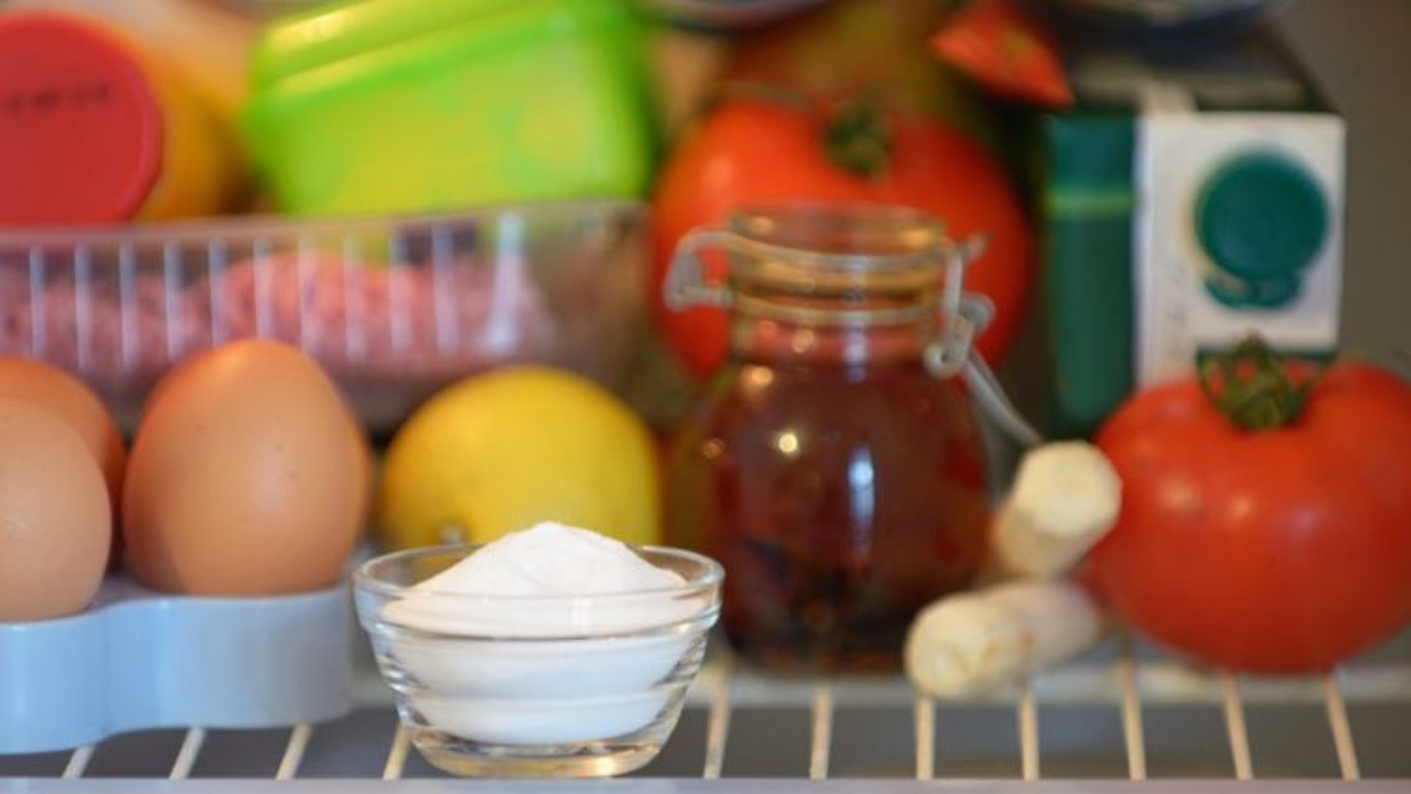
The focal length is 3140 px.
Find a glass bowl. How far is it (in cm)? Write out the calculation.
Pixel: (539, 666)
Edge pixels: (377, 659), (697, 670)
Apparent size = sqrt((697 - 377)^2 + (670 - 659)^2) = 320 px
Actual size ≈ 5.6 cm
Depth = focal length * actual size / apparent size = 3140 * 5.6 / 320 = 55.0 cm
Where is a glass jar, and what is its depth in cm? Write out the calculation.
Pixel: (832, 431)
Edge pixels: (828, 209), (832, 668)
Apparent size = sqrt((832 - 828)^2 + (668 - 209)^2) = 459 px
Actual size ≈ 9.4 cm
Depth = focal length * actual size / apparent size = 3140 * 9.4 / 459 = 64.3 cm
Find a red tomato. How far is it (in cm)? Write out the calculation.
Pixel: (811, 175)
Edge pixels: (657, 190), (1026, 221)
Apparent size = sqrt((1026 - 657)^2 + (221 - 190)^2) = 370 px
Actual size ≈ 8.3 cm
Depth = focal length * actual size / apparent size = 3140 * 8.3 / 370 = 70.4 cm
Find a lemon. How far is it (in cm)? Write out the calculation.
Pixel: (520, 461)
Edge pixels: (384, 469), (651, 454)
Apparent size = sqrt((651 - 384)^2 + (469 - 454)^2) = 267 px
Actual size ≈ 5.6 cm
Depth = focal length * actual size / apparent size = 3140 * 5.6 / 267 = 65.9 cm
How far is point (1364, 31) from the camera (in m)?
0.745
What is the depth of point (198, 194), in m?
0.709
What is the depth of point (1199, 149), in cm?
67.9
